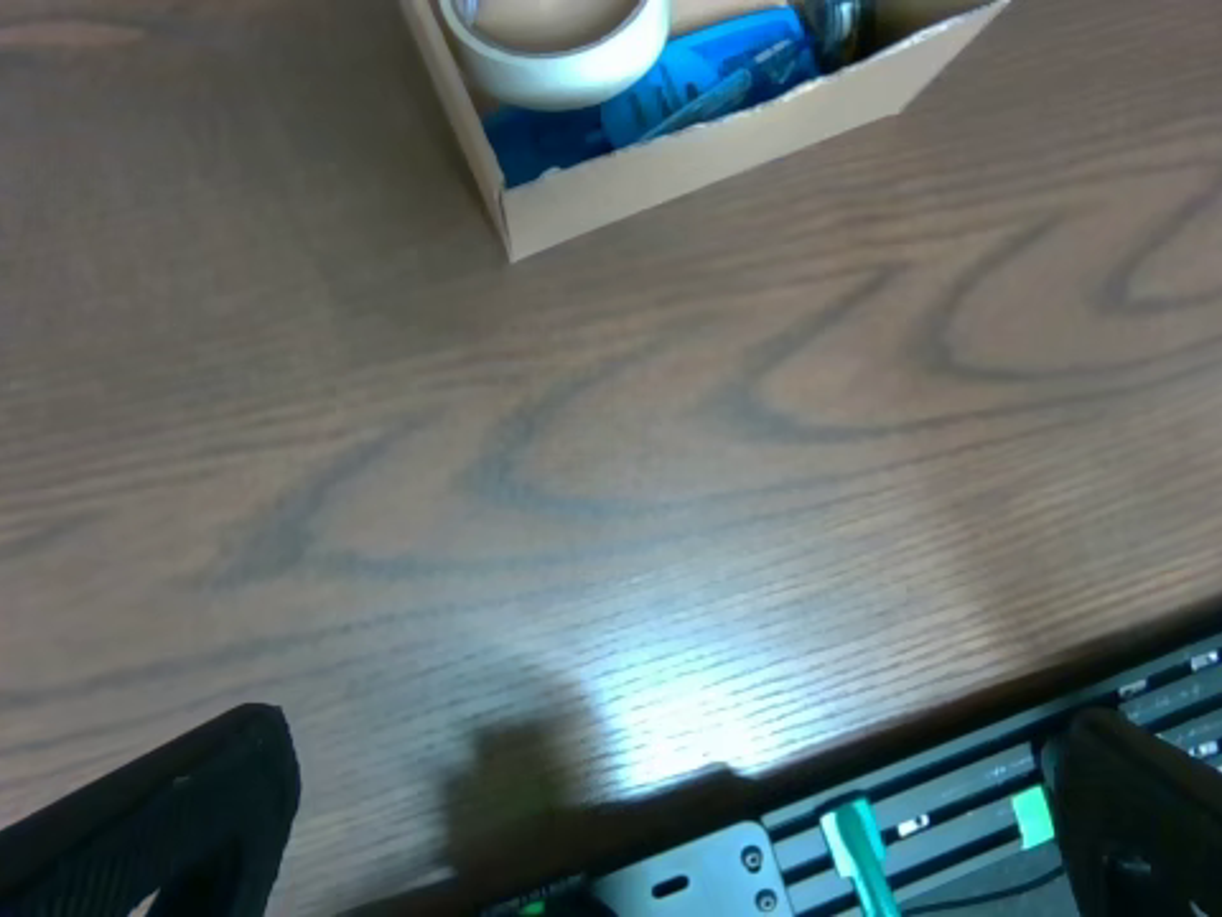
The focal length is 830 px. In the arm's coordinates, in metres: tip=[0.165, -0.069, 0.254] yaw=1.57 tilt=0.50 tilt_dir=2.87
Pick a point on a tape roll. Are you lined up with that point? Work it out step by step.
Tape roll: at (563, 80)
Going straight down, the gripper lands at: (576, 557)
Gap right in the picture ≈ -0.009 m
Gap up in the picture ≈ 0.186 m
Picture right, in the arm's axes = (cos(yaw), sin(yaw)) = (cos(1.57), sin(1.57)) = (0.001, 1.000)
Picture up, in the arm's axes = (-sin(yaw), cos(yaw)) = (-1.000, 0.001)
Move = gap right * picture right + gap up * picture up = -0.009 * (0.001, 1.000) + 0.186 * (-1.000, 0.001) = (-0.186, -0.009) m
Target = tip + move = (0.165, -0.069) + (-0.186, -0.009) = (-0.021, -0.078) m
Length of the move = sqrt((-0.186)^2 + (-0.009)^2) = 0.186 m
Lined up (within 0.02 m)? 0.186 >= 0.02, so no
